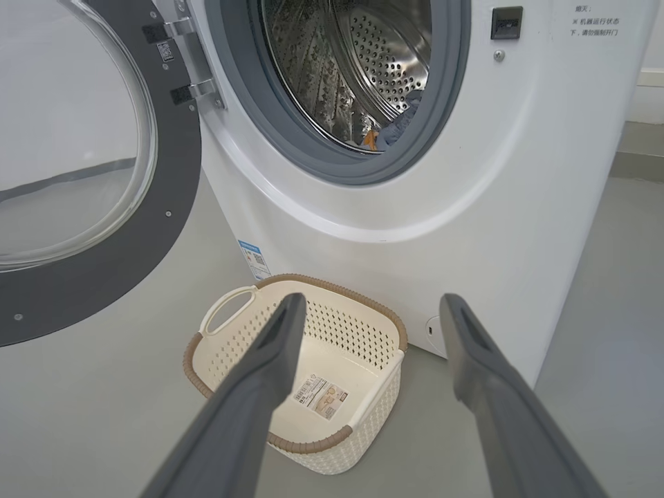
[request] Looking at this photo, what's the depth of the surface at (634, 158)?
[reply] 26.6 in
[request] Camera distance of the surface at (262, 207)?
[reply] 21.0 in
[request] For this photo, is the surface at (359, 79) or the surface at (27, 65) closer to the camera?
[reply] The surface at (27, 65)
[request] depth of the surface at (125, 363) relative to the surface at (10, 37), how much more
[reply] 12.2 in
